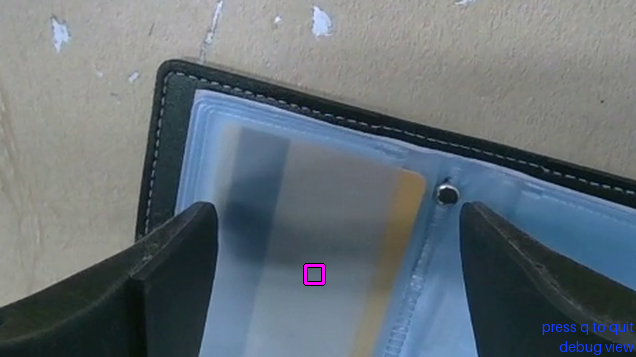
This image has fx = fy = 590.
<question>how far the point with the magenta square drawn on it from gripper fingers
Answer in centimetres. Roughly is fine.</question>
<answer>3</answer>
